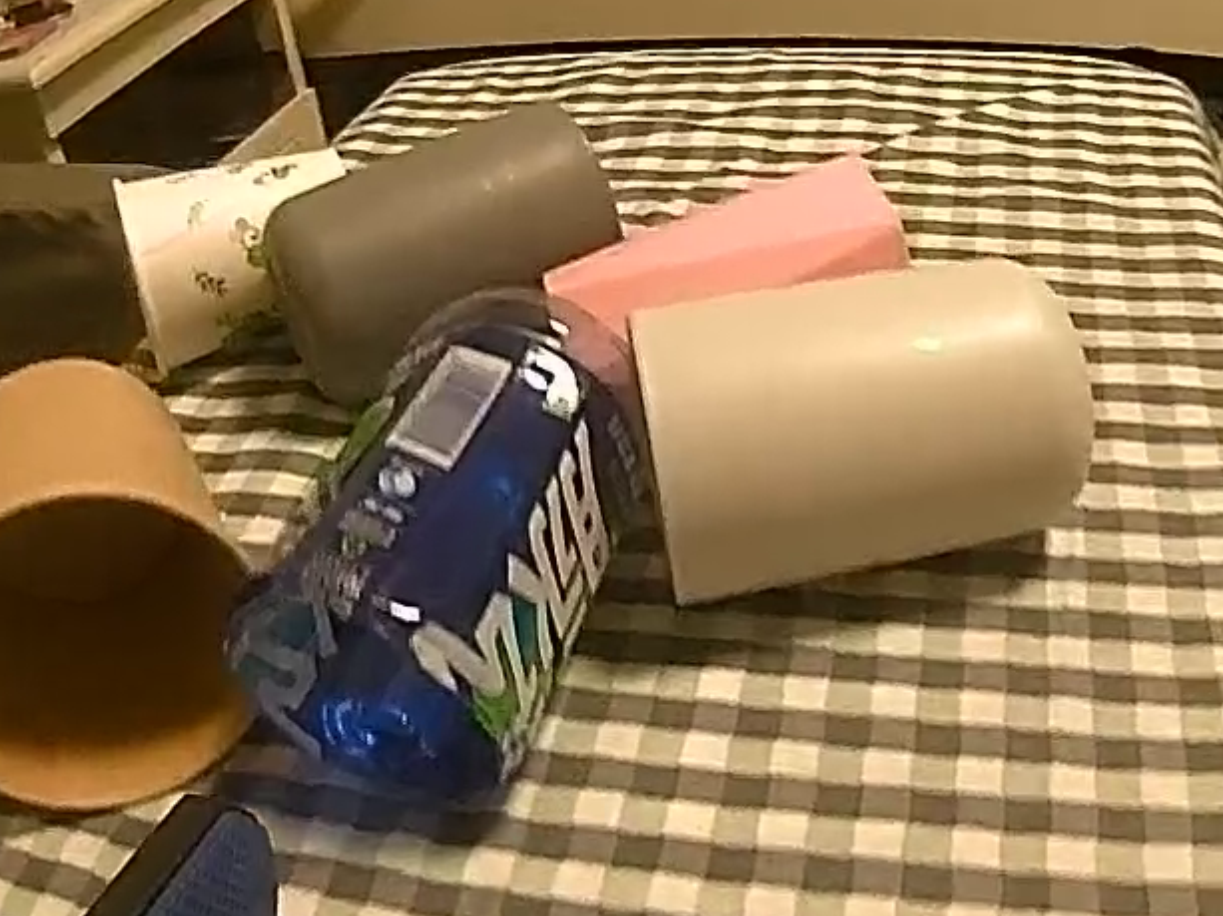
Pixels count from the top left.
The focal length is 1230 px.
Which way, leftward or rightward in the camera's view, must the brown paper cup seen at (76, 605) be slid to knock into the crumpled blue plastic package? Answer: rightward
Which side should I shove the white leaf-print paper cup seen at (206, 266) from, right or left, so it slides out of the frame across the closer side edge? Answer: right
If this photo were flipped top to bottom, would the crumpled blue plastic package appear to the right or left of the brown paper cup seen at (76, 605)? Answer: right
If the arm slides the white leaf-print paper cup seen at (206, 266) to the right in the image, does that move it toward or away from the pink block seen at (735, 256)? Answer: toward
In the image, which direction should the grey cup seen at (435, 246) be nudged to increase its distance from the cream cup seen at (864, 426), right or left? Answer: left
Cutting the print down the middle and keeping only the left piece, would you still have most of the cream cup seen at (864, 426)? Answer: no
